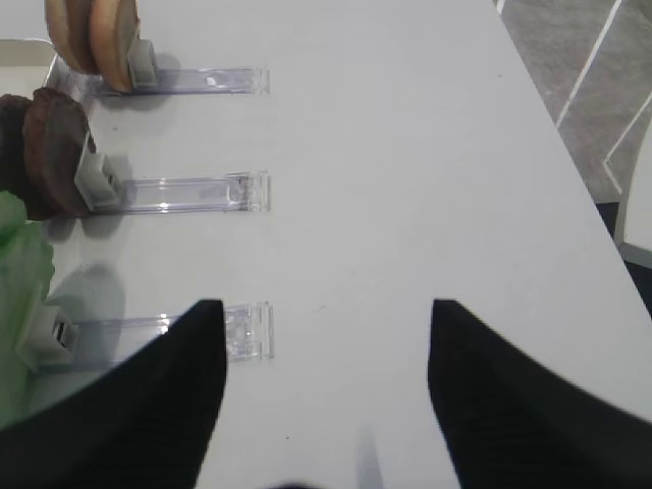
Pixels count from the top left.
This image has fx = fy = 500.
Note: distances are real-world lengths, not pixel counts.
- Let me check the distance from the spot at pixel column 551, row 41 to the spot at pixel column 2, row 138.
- 192.6 cm.
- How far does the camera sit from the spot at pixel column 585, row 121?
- 159.5 cm.
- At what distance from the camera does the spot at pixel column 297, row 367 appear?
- 29.4 cm.
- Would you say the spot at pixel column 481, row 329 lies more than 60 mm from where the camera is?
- Yes.
